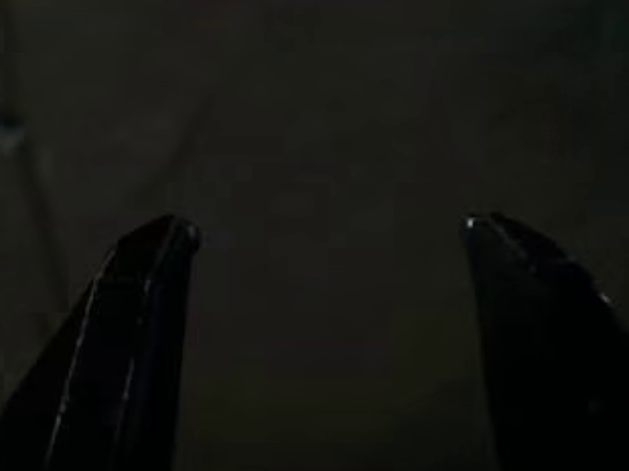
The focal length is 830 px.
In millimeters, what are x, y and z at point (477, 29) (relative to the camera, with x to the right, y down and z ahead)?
(50, -63, 249)

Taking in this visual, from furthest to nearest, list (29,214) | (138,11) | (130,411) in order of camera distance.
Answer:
(29,214), (138,11), (130,411)

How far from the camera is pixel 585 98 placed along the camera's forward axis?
0.900ft

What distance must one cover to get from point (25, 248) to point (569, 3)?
0.25 meters

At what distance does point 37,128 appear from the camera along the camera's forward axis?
0.988ft

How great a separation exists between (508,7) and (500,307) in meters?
0.17

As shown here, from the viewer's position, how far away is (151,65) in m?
0.27

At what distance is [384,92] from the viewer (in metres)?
0.27

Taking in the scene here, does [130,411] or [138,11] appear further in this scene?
[138,11]

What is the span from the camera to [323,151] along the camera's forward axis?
11.80 inches

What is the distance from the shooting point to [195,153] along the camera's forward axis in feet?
1.00

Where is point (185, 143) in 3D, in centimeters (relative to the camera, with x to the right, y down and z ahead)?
(-4.8, -3.4, 30.2)

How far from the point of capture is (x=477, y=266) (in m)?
0.11

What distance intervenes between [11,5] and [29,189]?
0.332 ft

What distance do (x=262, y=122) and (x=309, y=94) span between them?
2.2 cm

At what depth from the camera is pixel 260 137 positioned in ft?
0.97

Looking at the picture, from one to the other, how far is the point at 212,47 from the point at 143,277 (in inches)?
7.40

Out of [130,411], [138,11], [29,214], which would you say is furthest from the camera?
[29,214]

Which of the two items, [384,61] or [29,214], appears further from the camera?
[29,214]

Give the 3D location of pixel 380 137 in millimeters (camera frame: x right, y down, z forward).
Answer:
(23, -35, 292)

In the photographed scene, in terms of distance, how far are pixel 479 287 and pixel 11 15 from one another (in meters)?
0.20

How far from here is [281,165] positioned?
0.31 m
